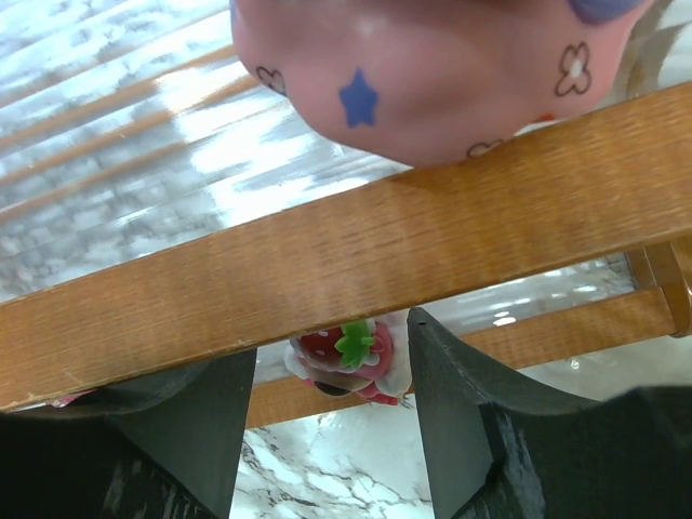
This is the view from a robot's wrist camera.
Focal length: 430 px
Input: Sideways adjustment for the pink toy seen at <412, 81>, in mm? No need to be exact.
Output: Right by 12 mm.
